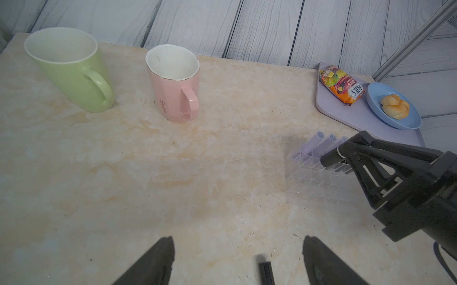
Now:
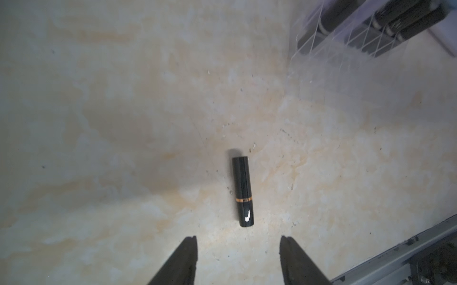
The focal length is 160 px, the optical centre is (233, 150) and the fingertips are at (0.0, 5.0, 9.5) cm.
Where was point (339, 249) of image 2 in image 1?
out of view
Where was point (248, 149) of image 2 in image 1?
[270, 254]
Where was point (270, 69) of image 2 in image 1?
[278, 188]
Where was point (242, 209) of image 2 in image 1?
out of view
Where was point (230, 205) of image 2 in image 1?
out of view
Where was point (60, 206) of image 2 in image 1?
out of view
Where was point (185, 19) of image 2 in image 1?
[223, 165]
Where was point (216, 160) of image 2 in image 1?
[246, 266]
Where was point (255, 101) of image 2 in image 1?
[271, 213]
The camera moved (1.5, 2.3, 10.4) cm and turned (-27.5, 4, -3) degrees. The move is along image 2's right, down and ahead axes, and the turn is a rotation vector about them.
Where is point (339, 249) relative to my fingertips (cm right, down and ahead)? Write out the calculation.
Same point in image 1: out of view, so can't triangulate
Depth ~ 24.8 cm
Right of the camera ~ 16.4 cm
Down from the camera ~ 14.3 cm
From the fingertips = (right, down, depth) - fingertips = (16.4, 14.3, 24.8) - (0.0, 5.0, 9.5) = (16.4, 9.3, 15.3) cm
Is that point where the fingertips would close? no
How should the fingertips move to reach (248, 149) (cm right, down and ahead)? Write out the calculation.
Same point in image 1: (270, 254)
Lens distortion: small, but non-square pixels can throw off triangulation
Depth ~ 20.8 cm
Right of the camera = (x - centre x) * depth / focal length = (248 - 233) * 20.8 / 160 = 1.9 cm
Down from the camera = (y - centre y) * depth / focal length = (149 - 150) * 20.8 / 160 = -0.1 cm
From the fingertips = (right, down, depth) - fingertips = (1.9, -0.1, 20.8) - (0.0, 5.0, 9.5) = (1.9, -5.1, 11.3) cm
Is that point where the fingertips would close? no
